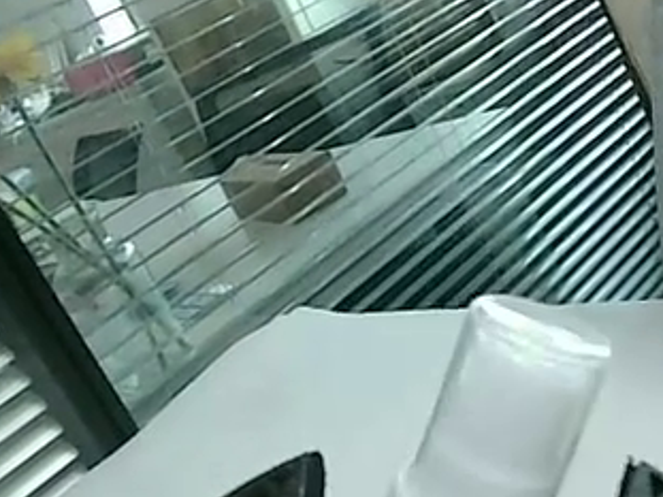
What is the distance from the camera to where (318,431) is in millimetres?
596

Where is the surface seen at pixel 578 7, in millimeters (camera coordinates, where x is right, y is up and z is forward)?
(276, 267, 1087)

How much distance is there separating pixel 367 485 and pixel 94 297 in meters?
0.31

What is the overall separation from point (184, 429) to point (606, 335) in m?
0.31

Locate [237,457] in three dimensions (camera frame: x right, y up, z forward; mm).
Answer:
(-61, -134, 613)

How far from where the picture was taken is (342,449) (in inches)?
22.12

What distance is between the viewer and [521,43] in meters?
1.02

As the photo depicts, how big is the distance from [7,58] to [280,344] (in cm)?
28.2

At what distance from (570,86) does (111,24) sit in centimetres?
53.0

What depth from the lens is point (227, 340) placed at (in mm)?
807

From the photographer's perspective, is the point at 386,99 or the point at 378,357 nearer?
the point at 378,357

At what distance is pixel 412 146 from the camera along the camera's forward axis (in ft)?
3.06

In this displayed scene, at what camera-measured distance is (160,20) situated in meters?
0.78

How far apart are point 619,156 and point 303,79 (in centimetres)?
44.6

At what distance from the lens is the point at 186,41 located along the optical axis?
79.3cm

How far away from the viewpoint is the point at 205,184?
0.80 m

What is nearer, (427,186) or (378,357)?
(378,357)

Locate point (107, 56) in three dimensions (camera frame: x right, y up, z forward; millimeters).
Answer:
(-167, 143, 752)

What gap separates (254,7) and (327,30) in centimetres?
7.6

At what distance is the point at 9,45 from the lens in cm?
70.4
